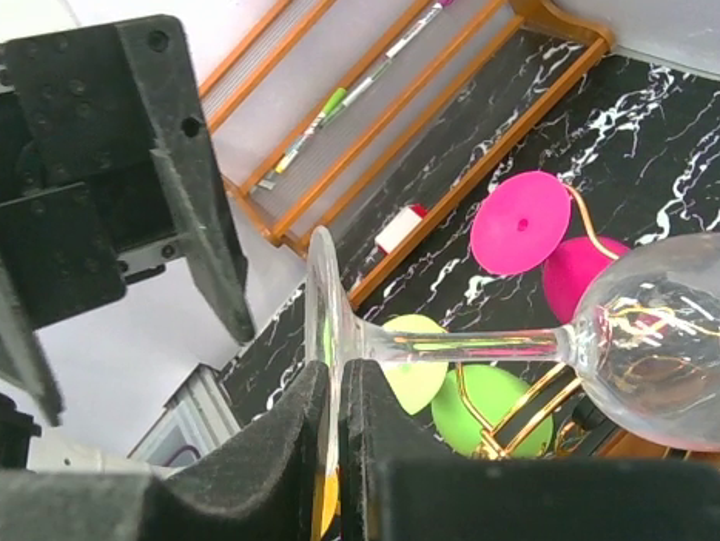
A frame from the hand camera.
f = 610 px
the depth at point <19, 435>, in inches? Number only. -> 19.9
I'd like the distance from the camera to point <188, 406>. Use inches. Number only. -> 37.5
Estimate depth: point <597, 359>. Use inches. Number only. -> 6.9
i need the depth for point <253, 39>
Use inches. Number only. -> 29.5
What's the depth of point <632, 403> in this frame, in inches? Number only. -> 6.7
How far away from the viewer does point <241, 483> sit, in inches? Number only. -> 2.9
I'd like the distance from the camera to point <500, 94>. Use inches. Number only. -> 34.0
